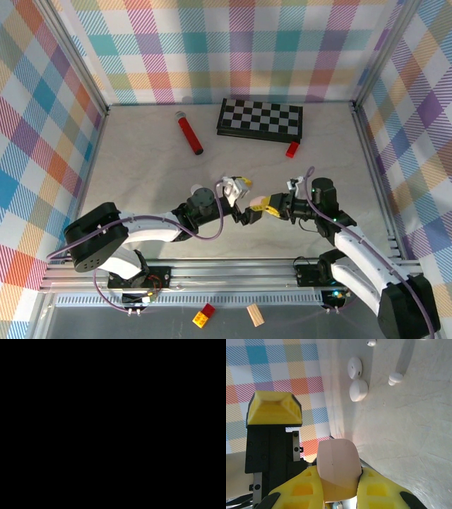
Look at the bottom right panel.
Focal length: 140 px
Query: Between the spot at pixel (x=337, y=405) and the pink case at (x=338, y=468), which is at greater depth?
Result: the spot at pixel (x=337, y=405)
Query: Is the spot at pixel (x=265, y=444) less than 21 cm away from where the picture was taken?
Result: yes
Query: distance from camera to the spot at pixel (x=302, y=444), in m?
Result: about 0.793 m
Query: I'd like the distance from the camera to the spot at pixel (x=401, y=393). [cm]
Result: about 21.5 cm
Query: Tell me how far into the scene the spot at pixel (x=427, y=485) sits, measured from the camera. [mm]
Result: about 200 mm
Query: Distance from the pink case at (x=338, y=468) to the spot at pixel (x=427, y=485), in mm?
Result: about 188 mm
